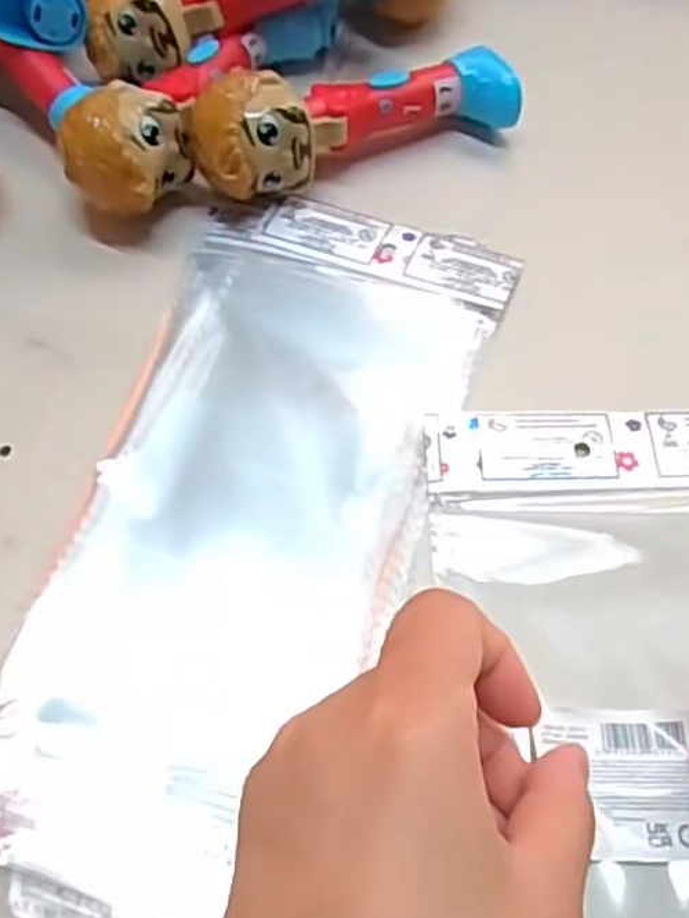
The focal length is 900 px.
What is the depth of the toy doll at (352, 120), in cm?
34.3
